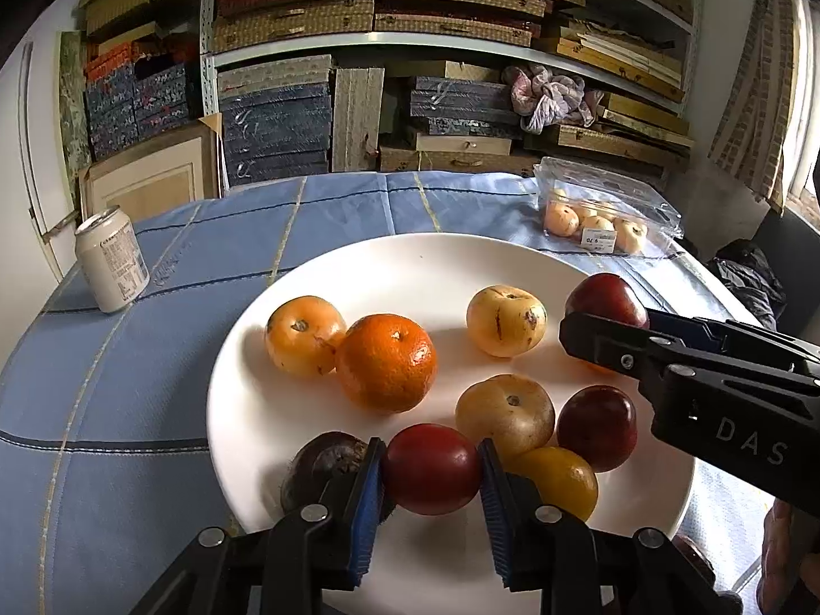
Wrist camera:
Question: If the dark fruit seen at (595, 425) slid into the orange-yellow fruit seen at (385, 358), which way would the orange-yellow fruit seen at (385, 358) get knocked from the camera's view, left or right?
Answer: left

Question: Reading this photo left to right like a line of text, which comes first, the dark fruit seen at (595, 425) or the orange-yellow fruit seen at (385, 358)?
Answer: the orange-yellow fruit

